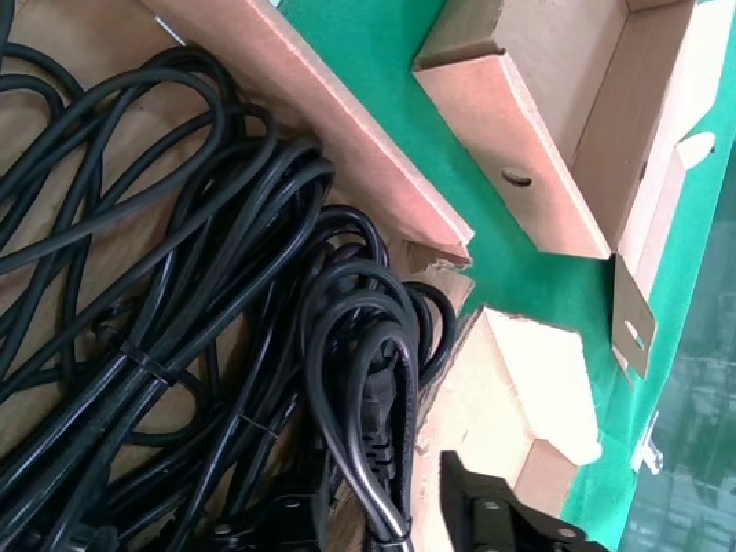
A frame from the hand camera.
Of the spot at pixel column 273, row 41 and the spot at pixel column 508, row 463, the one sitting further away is the spot at pixel column 508, row 463.
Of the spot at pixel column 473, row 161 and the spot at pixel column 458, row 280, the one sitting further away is the spot at pixel column 473, row 161.
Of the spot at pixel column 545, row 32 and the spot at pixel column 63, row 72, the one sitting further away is the spot at pixel column 545, row 32.
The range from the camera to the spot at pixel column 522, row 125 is 10.6 in.
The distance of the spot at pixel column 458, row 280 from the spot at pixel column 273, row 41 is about 5.9 in.
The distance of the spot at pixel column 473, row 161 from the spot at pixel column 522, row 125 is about 2.0 in.
